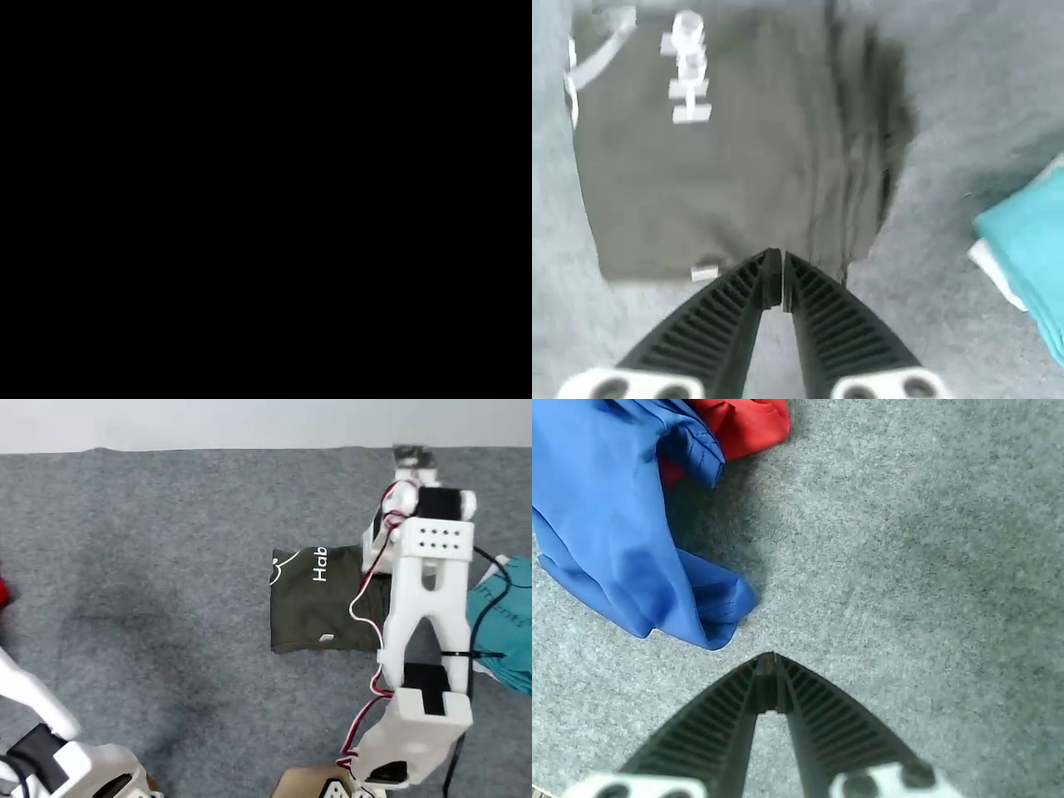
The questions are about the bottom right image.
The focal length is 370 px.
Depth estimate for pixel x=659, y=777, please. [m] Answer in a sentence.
Pixel x=659, y=777 appears at a camera distance of 0.077 meters.
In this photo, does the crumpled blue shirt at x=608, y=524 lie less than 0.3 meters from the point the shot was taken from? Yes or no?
Yes.
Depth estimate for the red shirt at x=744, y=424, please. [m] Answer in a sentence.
The depth of the red shirt at x=744, y=424 is 0.225 meters.
